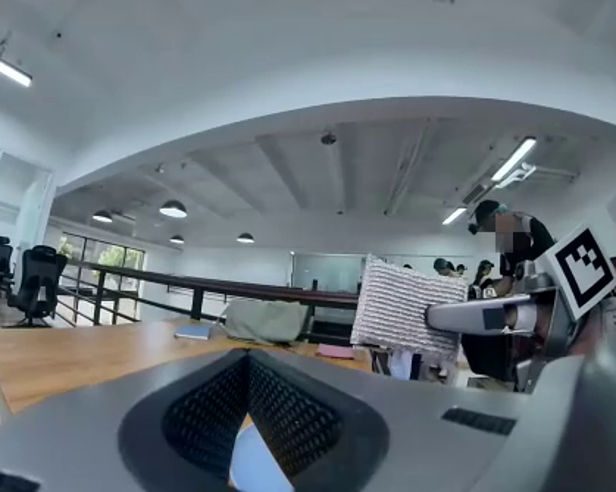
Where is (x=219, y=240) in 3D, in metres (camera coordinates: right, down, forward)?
(-2.554, -0.167, 6.095)

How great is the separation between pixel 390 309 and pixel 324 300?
901 millimetres

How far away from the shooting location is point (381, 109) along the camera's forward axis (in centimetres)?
130.6

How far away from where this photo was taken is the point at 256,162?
4457 mm

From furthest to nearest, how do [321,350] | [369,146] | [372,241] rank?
[372,241]
[369,146]
[321,350]

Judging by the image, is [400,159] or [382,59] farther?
[400,159]

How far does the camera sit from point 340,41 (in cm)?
141.5

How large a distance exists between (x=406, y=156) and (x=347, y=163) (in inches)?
45.16

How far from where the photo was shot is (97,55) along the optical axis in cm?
142.4

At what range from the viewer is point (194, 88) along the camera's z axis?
5.420 ft

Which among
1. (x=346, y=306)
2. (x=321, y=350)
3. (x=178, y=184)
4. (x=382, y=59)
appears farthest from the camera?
(x=178, y=184)

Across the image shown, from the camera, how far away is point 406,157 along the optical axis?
4008mm

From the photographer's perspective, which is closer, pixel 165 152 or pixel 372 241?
pixel 165 152

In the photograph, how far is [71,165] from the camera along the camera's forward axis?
203.8 cm

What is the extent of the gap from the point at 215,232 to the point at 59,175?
4.347 m

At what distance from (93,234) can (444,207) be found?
9446 millimetres

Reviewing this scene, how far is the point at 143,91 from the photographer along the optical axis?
1895mm

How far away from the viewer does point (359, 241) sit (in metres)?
6.051

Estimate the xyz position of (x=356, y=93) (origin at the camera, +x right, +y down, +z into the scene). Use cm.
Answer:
(35.1, -95.8, 127.0)

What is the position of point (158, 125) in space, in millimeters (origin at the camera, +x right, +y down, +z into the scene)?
(-1398, -1201, 1650)

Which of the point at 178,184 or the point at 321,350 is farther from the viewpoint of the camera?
the point at 178,184

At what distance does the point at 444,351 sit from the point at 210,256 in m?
6.470

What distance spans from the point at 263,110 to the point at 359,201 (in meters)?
4.831
